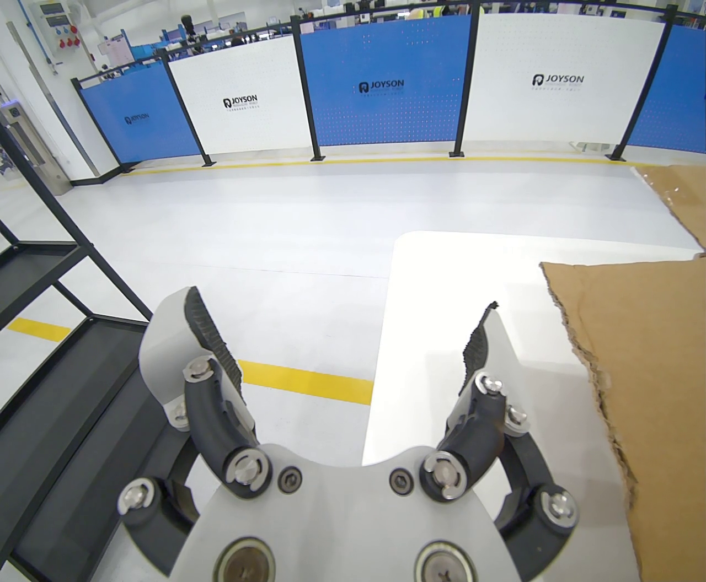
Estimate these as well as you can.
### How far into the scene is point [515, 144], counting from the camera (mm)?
2337 mm

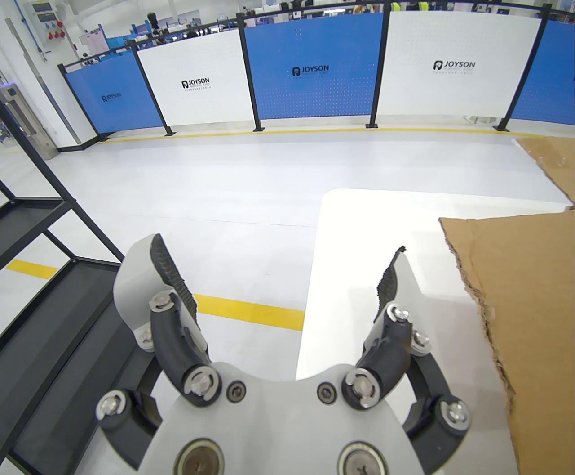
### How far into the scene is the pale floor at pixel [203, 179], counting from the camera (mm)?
2017 mm

